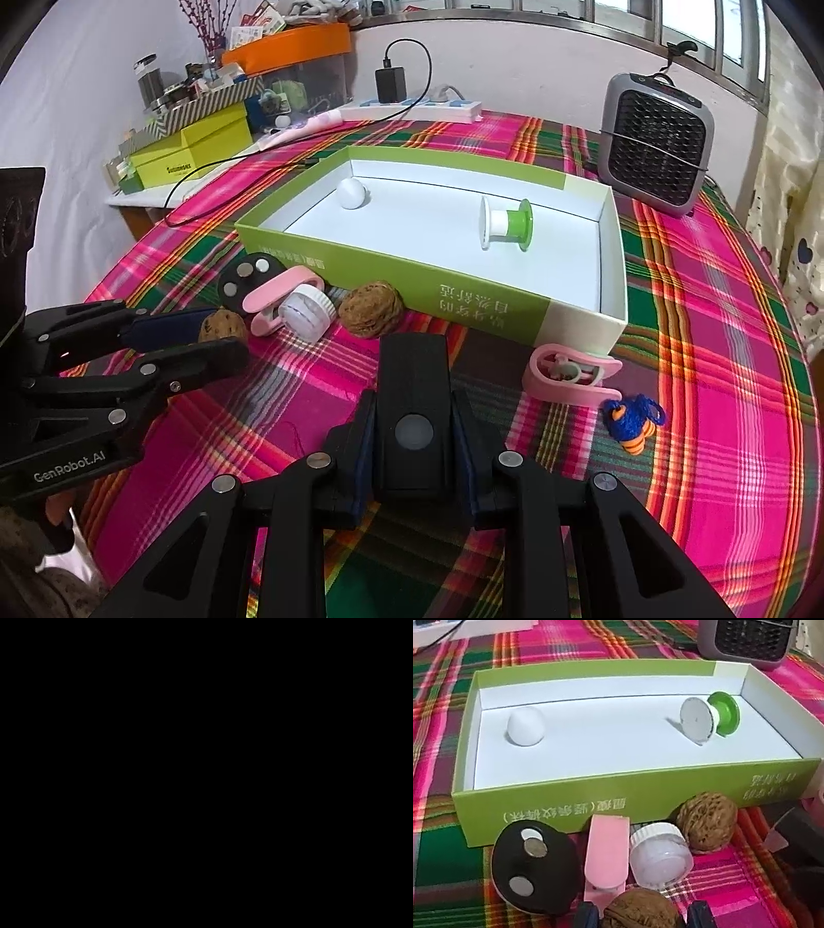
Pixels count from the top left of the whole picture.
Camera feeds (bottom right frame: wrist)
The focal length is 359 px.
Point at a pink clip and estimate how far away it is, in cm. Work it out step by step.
Pixel: (608, 853)
Edge pixels: (584, 863), (628, 865)
Size in pixels = sqrt((628 - 584)^2 + (865 - 863)^2) = 44 px
True size: about 1.8 cm
Distance = focal length * true size / size in pixels = 359 * 1.8 / 44 = 14.7 cm
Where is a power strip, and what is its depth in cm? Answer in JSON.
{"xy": [492, 623], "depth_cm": 39.4}
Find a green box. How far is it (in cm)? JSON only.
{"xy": [619, 800], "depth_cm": 17.1}
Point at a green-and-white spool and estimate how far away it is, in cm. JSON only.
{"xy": [709, 717], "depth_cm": 23.2}
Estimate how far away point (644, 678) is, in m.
0.28
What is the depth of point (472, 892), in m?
0.15
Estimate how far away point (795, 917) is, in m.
0.16
